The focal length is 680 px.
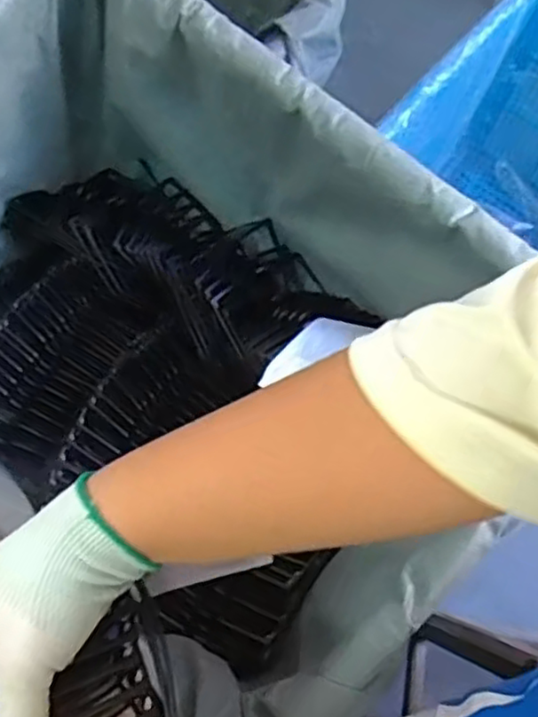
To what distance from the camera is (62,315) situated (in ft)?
2.570

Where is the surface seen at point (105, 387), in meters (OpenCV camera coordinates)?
(-0.183, 0.034, 0.729)

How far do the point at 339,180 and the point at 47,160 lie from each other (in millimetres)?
398

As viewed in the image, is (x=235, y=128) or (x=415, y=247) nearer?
(x=415, y=247)

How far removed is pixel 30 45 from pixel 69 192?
18.5 centimetres

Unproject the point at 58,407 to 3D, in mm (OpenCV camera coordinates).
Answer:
(-246, 59, 758)

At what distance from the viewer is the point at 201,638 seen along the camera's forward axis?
64.9cm

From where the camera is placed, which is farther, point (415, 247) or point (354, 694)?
point (415, 247)

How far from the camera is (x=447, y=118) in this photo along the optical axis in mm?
1220

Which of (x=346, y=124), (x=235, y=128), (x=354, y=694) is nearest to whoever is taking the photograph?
(x=354, y=694)

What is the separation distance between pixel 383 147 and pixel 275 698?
444mm

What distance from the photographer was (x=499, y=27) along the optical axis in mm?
1141

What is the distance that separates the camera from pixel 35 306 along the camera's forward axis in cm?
78.3

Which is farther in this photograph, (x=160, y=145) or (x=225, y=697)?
(x=160, y=145)

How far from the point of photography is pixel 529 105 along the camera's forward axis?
141.0 cm

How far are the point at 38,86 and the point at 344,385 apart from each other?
0.622m

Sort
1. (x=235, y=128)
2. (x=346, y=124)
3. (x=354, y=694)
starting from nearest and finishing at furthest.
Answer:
(x=354, y=694), (x=346, y=124), (x=235, y=128)

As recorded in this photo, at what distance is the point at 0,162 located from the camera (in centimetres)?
76.1

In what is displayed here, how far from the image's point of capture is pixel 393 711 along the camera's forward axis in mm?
817

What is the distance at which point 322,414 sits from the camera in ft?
0.943

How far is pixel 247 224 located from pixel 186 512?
0.547m

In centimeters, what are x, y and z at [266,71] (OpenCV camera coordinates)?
(-0.6, -25.4, 63.6)

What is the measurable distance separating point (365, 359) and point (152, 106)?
0.529m
